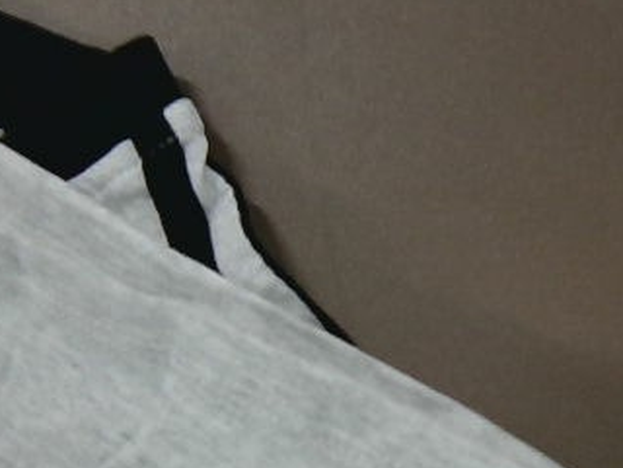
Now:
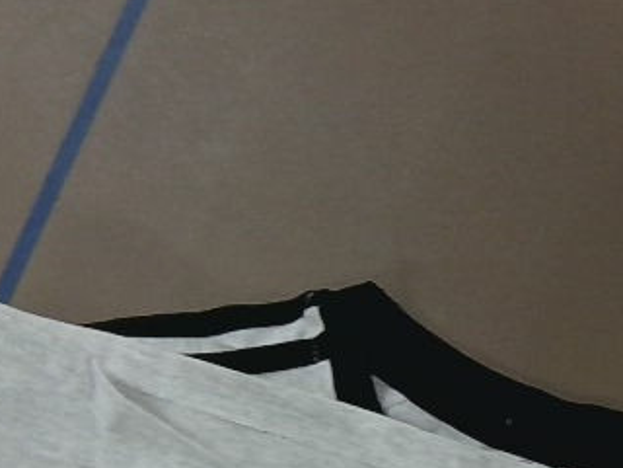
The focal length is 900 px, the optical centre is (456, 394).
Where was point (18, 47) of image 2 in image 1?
out of view
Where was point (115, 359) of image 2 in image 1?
out of view
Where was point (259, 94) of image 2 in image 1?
out of view
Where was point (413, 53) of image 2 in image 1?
out of view
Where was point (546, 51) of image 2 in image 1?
out of view
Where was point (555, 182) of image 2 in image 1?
out of view
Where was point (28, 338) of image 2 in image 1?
out of view
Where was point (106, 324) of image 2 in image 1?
out of view
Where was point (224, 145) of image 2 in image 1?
out of view
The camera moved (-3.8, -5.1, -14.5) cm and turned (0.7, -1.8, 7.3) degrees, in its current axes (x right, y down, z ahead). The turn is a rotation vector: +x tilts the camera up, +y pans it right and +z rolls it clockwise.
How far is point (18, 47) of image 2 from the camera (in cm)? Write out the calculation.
Same point in image 1: out of view, so can't triangulate
Depth ~ 42.6 cm
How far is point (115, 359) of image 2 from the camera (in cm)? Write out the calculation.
Same point in image 1: out of view, so can't triangulate
Depth ~ 39.2 cm
